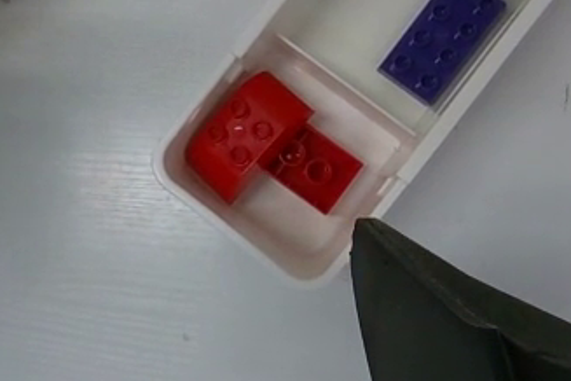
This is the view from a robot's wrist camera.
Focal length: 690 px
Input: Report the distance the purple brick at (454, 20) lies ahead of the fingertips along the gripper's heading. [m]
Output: 0.189 meters
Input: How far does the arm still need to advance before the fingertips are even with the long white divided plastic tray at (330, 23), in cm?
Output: 20.3 centimeters
